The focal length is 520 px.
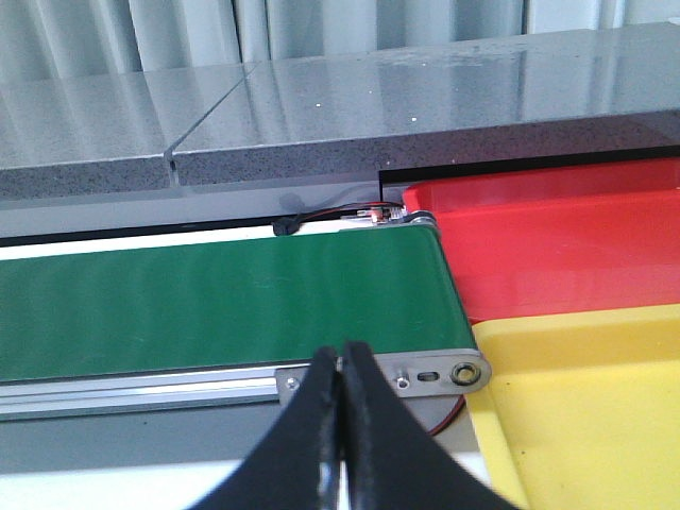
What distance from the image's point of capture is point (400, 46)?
1173 mm

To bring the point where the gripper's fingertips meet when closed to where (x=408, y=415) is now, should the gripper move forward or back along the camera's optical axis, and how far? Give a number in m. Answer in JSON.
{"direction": "back", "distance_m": 0.034}

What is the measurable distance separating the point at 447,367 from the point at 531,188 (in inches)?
13.87

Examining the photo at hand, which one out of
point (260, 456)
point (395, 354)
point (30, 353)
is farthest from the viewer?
point (30, 353)

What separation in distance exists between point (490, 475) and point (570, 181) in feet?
1.298

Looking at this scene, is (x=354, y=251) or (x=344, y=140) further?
(x=344, y=140)

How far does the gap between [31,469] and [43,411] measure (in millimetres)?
59

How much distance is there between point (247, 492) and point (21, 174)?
610 millimetres

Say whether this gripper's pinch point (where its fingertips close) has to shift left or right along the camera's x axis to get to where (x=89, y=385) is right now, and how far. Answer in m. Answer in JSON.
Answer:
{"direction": "left", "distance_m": 0.139}

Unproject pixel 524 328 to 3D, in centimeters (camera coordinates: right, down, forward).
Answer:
(12.5, 5.7, 35.0)

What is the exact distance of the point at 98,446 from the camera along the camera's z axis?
34.1 cm

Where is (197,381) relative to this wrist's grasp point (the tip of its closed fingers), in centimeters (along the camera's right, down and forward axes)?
(-8.0, 4.5, 17.3)

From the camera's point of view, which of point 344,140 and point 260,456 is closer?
point 260,456

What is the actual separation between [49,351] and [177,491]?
114 millimetres

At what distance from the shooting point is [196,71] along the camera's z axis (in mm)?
1038

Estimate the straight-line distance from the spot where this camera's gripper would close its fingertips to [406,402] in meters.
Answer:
0.220

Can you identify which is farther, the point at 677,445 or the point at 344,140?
the point at 344,140

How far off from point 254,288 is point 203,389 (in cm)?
8.5

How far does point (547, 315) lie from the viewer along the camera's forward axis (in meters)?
0.359

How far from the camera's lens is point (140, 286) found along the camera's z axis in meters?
0.375

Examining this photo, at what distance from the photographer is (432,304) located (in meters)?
0.320

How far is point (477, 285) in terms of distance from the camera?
453 millimetres

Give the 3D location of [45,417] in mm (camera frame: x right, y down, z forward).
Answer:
(-174, 104, 315)

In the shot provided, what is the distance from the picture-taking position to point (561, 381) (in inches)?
13.54

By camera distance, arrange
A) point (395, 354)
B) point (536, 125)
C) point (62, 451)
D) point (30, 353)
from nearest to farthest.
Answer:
point (395, 354) < point (30, 353) < point (62, 451) < point (536, 125)

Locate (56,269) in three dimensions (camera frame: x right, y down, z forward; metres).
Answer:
(-0.218, 0.021, 0.411)

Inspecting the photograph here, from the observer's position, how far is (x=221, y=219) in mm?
616
